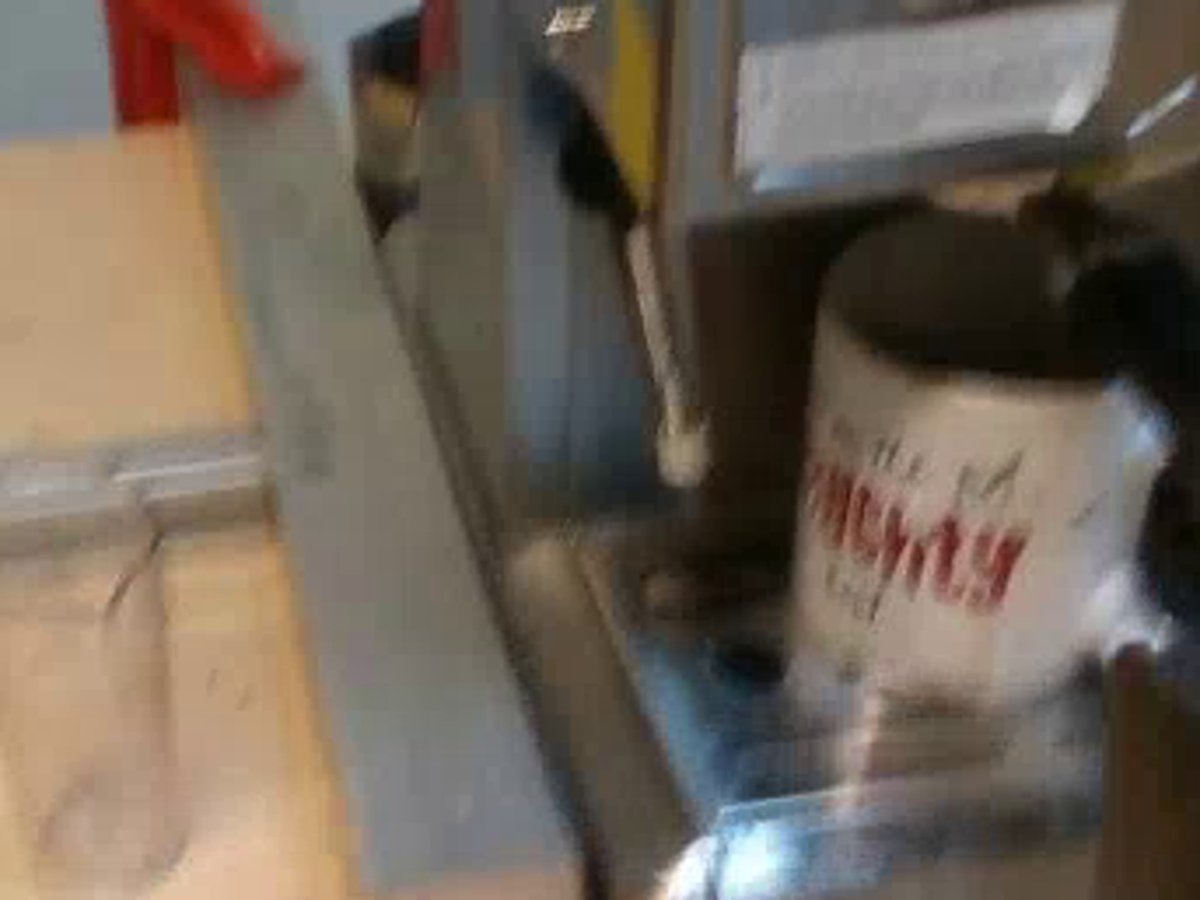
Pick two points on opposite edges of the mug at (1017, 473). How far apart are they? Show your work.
Real size ≈ 7.7 cm
Opposite edges: (805, 451), (1153, 488)
Size in pixels = √((1153 − 805)² + (488 − 451)²) = 350 px
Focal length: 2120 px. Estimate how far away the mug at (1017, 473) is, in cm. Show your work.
Depth = focal length × real size ÷ size in pixels = 2120 × 7.7 ÷ 350 = 46.6 cm
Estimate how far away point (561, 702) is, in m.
0.523
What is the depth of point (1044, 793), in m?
0.490
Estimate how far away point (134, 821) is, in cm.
52.8
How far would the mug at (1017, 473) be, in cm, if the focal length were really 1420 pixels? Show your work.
Depth = focal length × real size ÷ size in pixels = 1420 × 7.7 ÷ 350 = 31.2 cm
